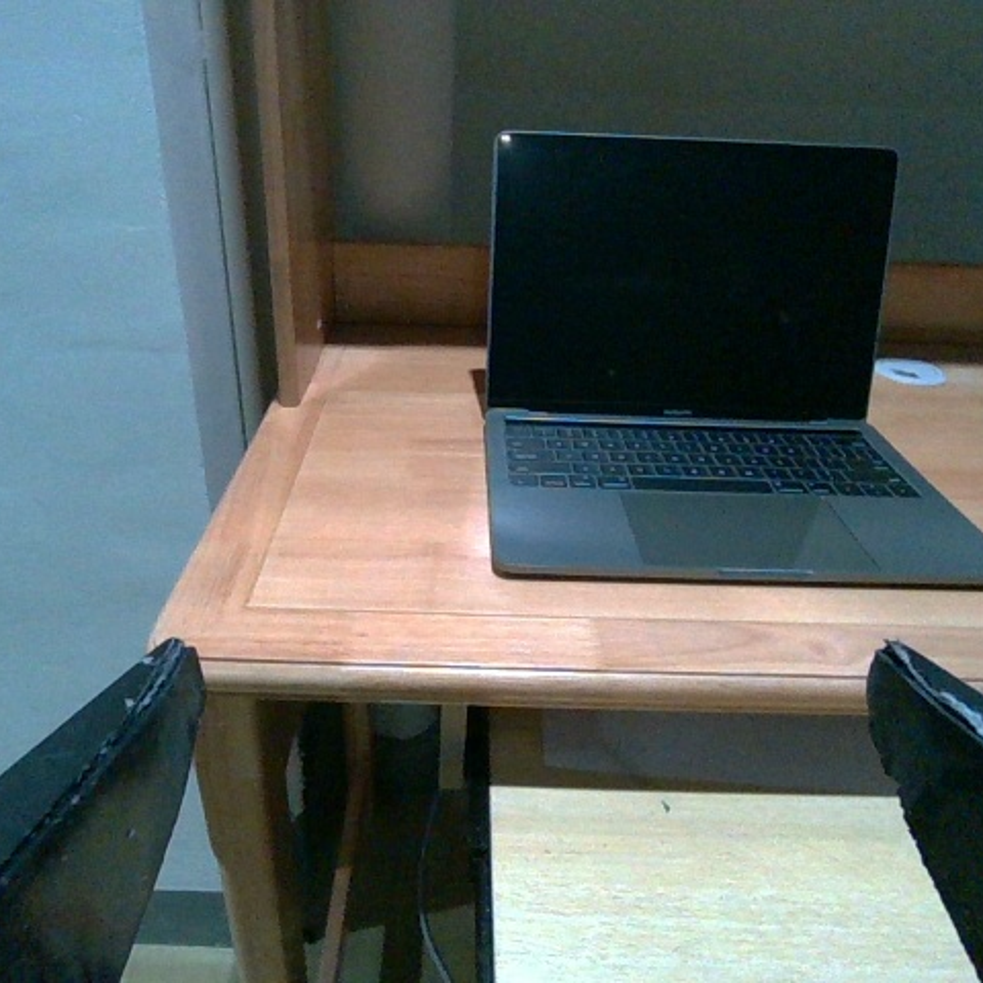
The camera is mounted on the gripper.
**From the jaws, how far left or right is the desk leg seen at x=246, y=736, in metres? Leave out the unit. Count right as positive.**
-0.123

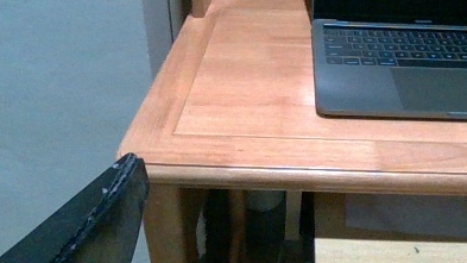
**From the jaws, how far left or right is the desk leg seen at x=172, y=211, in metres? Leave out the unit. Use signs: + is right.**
-0.123

